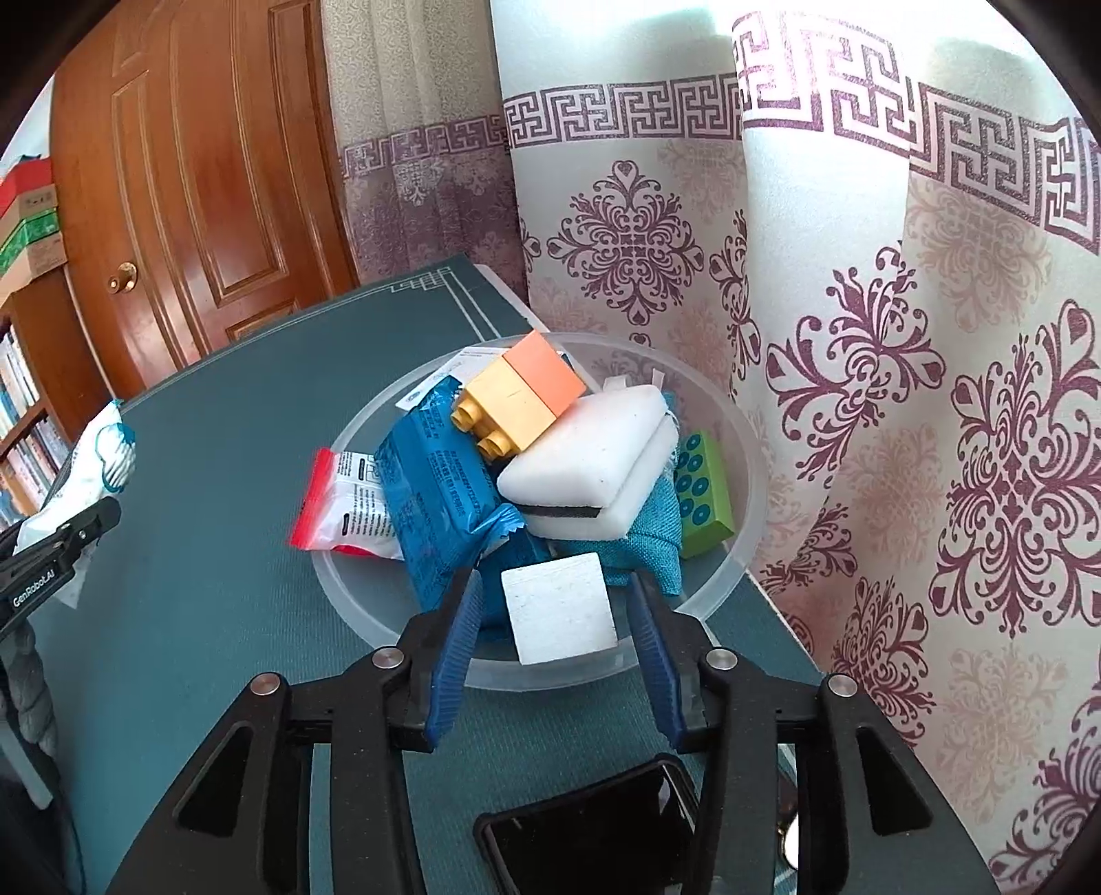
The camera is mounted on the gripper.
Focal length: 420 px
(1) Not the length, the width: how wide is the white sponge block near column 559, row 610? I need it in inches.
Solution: 1.2 inches
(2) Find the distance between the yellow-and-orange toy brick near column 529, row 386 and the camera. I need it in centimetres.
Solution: 15.4 centimetres
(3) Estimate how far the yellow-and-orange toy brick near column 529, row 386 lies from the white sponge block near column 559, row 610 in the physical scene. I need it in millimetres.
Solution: 80 millimetres
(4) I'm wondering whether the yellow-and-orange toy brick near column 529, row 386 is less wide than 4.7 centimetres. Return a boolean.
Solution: true
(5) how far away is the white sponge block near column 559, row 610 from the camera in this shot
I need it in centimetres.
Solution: 12.0 centimetres
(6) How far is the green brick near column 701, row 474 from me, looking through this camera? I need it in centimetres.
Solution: 18.8 centimetres
